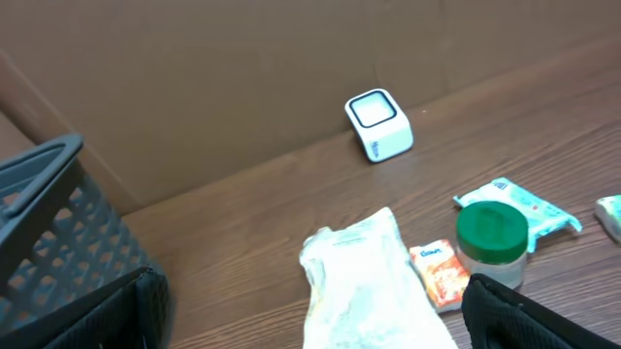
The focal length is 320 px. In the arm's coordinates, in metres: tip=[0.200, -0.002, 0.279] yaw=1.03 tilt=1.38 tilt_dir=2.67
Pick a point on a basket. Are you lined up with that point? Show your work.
Basket: pixel (70, 248)
Spot straight below the gripper: below the picture
Error right in the picture ≈ -0.286 m
Error up in the picture ≈ 0.150 m
Picture right, in the arm's axes = (cos(yaw), sin(yaw)) = (cos(1.03), sin(1.03)) = (0.515, 0.857)
Picture up, in the arm's axes = (-sin(yaw), cos(yaw)) = (-0.857, 0.515)
Move = error right × picture right + error up × picture up = -0.286 × (0.515, 0.857) + 0.150 × (-0.857, 0.515) = (-0.276, -0.168) m
New position = tip + move = (0.200, -0.002) + (-0.276, -0.168) = (-0.076, -0.170) m
Distance to move = √((-0.276)² + (-0.168)²) = 0.323 m
Lined up (within 0.02 m)? 0.323 ≥ 0.02, so no
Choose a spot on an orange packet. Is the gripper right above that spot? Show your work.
Orange packet: pixel (444, 275)
Spot straight below the gripper: below the picture
Error right in the picture ≈ 0.074 m
Error up in the picture ≈ 0.156 m
Picture right, in the arm's axes = (cos(yaw), sin(yaw)) = (cos(1.03), sin(1.03)) = (0.515, 0.857)
Picture up, in the arm's axes = (-sin(yaw), cos(yaw)) = (-0.857, 0.515)
Move = error right × picture right + error up × picture up = 0.074 × (0.515, 0.857) + 0.156 × (-0.857, 0.515) = (-0.096, 0.144) m
New position = tip + move = (0.200, -0.002) + (-0.096, 0.144) = (0.104, 0.142) m
Distance to move = √((-0.096)² + 0.144²) = 0.173 m
Lined up (within 0.02 m)? 0.173 ≥ 0.02, so no
